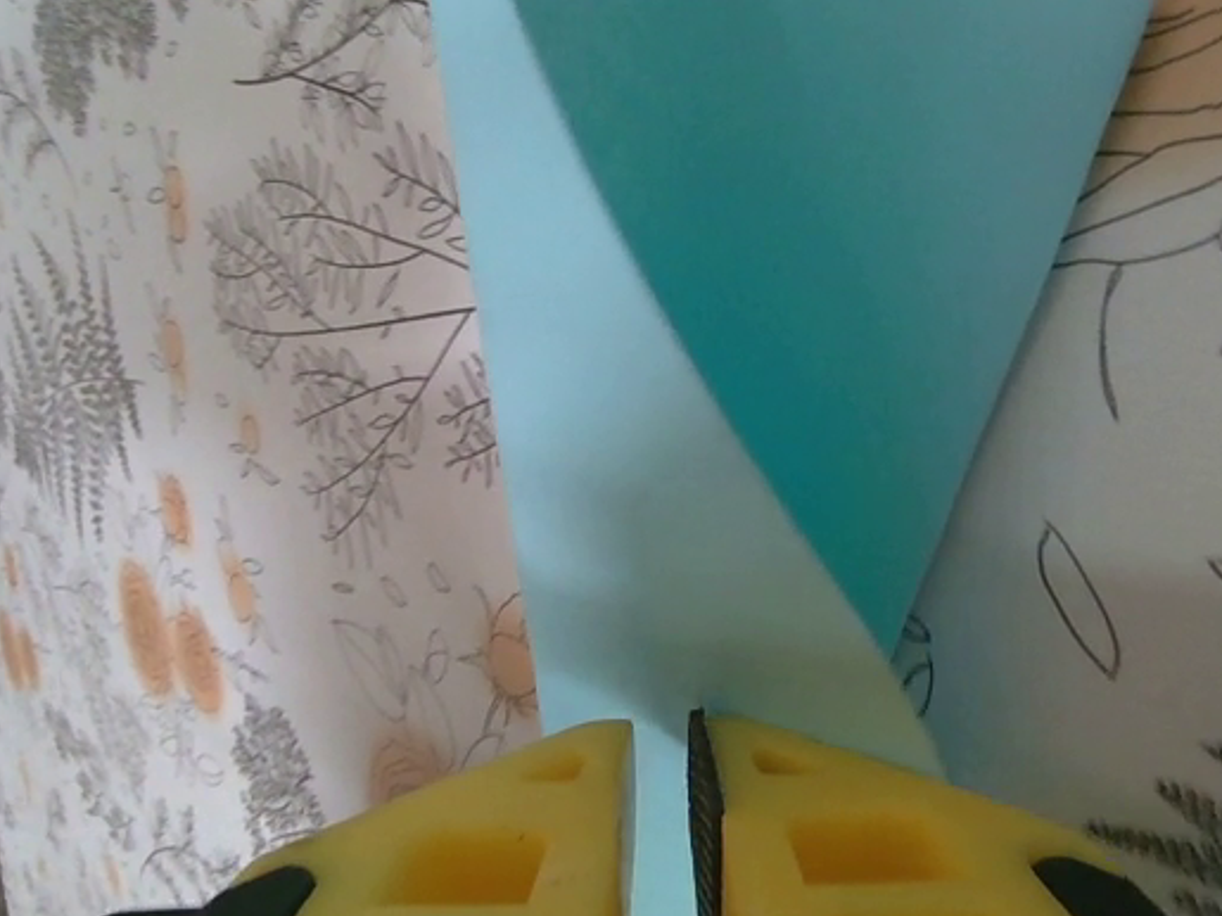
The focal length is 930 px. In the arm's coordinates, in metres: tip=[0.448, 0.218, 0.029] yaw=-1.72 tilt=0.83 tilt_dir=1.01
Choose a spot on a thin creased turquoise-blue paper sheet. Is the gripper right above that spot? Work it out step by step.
Thin creased turquoise-blue paper sheet: pixel (774, 157)
Going straight down, the gripper lands at: (678, 752)
Gap right in the image ≈ 0.011 m
Gap up in the image ≈ 0.058 m
Image right, in the arm's axes = (cos(yaw), sin(yaw)) = (cos(-1.72), sin(-1.72)) = (-0.149, -0.989)
Image up, in the arm's axes = (-sin(yaw), cos(yaw)) = (0.989, -0.149)
Move = gap right × image right + gap up × image up = 0.011 × (-0.149, -0.989) + 0.058 × (0.989, -0.149) = (0.056, -0.020) m
Goal = tip + move = (0.448, 0.218) + (0.056, -0.020) = (0.504, 0.198) m
Length of the move = √(0.056² + (-0.020)²) = 0.059 m
Lined up (within 0.02 m)? 0.059 ≥ 0.02, so no
